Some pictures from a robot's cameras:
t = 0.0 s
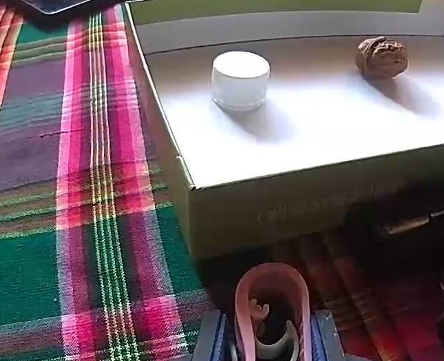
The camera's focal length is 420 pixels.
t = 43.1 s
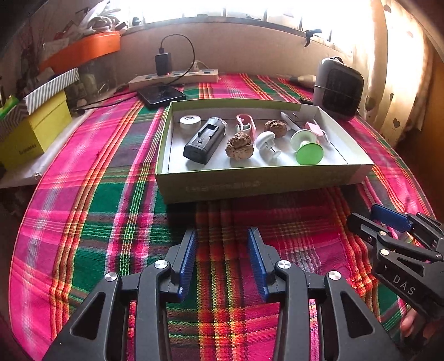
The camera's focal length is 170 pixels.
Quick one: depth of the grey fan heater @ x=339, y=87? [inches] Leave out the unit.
9.7
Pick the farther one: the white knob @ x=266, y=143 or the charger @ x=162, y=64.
charger
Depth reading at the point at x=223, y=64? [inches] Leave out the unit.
18.8
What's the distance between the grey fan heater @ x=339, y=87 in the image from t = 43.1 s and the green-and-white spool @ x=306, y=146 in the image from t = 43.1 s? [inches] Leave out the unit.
9.4
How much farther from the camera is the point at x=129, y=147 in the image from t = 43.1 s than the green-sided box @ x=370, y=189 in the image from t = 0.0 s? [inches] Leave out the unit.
2.2
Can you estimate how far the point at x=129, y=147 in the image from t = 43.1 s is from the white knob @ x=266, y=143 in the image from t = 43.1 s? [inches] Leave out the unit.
6.7
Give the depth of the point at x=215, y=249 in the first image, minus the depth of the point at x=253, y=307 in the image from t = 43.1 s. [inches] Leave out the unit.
1.8
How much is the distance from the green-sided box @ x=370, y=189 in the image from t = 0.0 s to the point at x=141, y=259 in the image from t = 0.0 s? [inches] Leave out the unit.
3.3
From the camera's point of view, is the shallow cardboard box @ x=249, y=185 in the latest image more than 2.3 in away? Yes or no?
yes
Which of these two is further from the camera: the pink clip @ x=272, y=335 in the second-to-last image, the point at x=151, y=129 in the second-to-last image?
point at x=151, y=129 in the second-to-last image
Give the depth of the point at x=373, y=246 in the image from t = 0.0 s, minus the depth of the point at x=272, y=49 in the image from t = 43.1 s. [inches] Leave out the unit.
-11.9
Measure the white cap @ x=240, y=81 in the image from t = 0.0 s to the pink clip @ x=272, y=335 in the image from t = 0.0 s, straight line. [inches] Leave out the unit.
4.5
